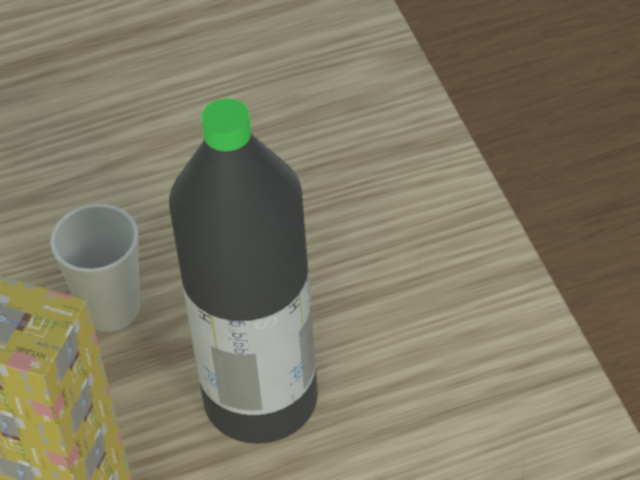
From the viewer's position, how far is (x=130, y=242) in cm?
131.1

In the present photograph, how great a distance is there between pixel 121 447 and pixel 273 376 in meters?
0.139

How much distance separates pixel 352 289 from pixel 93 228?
8.29 inches

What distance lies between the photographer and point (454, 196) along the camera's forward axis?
141.0cm

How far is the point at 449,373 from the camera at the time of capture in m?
1.299

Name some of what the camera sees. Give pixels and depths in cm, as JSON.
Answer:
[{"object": "bottle", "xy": [245, 280], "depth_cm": 111.2}]

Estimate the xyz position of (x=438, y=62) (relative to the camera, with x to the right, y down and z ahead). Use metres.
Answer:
(0.183, -0.274, 2.624)

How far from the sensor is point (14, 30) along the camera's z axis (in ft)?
5.110

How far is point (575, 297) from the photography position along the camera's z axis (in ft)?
7.645

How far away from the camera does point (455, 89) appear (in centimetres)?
258.7

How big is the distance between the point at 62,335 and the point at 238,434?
0.313 metres

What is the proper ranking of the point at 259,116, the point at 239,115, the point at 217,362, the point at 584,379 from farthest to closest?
the point at 259,116, the point at 584,379, the point at 217,362, the point at 239,115

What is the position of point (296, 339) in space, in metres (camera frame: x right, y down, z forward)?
(-0.016, 0.070, 1.190)

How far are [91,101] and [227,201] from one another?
1.501 ft

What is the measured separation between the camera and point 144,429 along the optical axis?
1.279 metres

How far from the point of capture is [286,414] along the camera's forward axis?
4.091 ft

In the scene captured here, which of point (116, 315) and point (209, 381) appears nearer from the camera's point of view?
point (209, 381)
